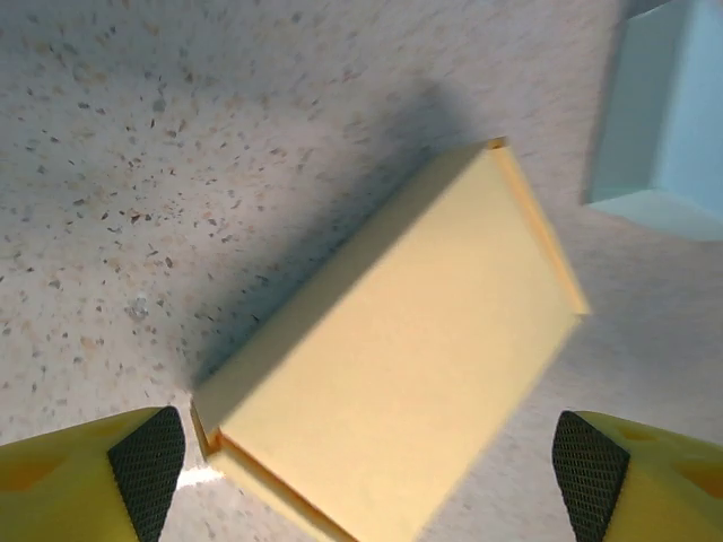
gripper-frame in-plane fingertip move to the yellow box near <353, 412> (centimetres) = 0.5 left and 4.2 down
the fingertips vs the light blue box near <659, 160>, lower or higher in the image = lower
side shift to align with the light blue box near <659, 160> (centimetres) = 15.1 right
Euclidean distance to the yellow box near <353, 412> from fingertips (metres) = 0.064
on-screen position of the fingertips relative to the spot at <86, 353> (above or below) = below
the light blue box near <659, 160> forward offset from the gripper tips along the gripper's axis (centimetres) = 16.4
